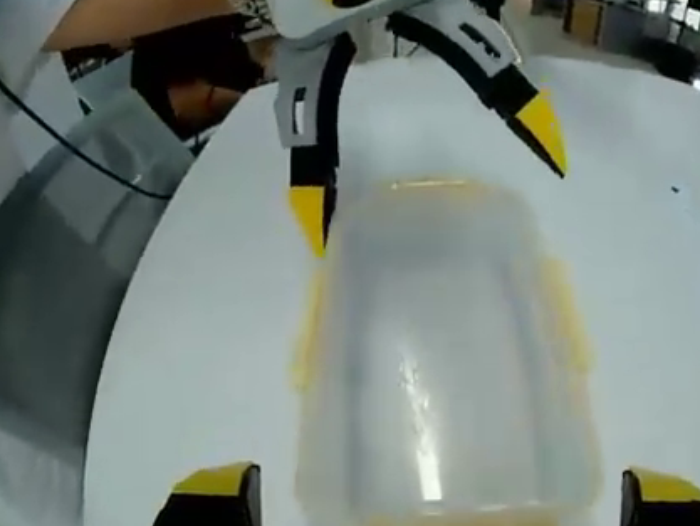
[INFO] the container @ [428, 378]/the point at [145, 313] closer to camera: the container @ [428, 378]
